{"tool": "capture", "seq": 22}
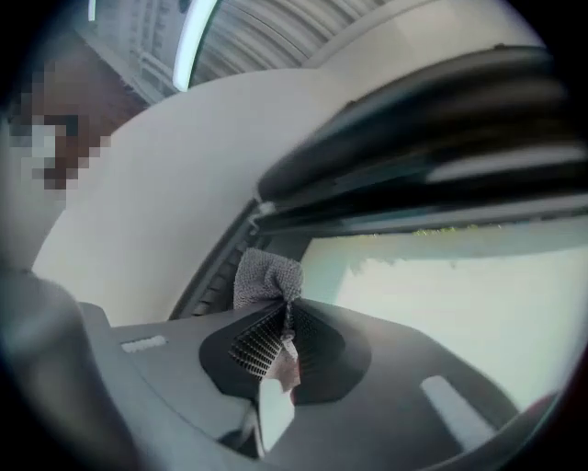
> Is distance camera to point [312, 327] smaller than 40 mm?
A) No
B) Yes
A)
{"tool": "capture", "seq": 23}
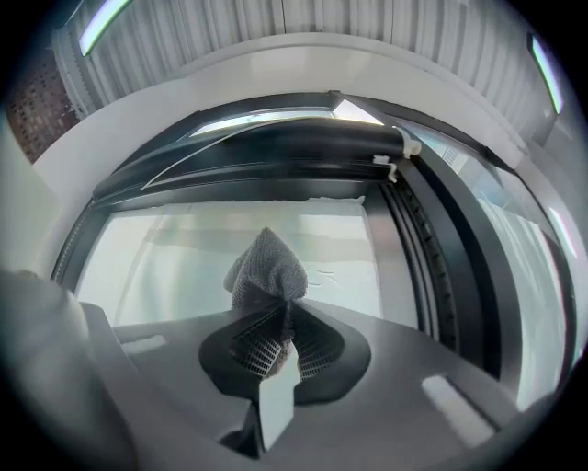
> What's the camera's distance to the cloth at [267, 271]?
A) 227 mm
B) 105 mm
B)
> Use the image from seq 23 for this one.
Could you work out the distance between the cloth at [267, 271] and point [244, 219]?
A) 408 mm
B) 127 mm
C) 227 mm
B)
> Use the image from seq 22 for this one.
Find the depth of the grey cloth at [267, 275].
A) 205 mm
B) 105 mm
B)
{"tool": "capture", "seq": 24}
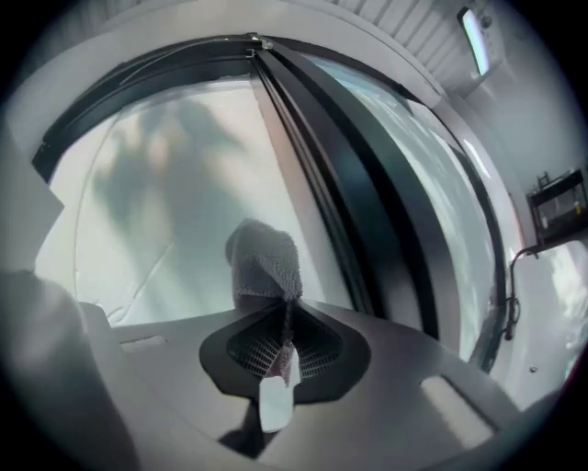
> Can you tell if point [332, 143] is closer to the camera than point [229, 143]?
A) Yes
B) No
A)
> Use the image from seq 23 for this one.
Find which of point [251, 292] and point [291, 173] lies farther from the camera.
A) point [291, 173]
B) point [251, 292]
A)
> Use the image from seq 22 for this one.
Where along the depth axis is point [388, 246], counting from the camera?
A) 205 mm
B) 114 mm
B)
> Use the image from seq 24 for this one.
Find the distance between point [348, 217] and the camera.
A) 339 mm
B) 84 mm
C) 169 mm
B)
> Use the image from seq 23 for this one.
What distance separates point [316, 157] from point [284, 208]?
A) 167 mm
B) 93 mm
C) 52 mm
B)
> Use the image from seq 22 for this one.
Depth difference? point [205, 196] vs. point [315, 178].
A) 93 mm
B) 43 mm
A)
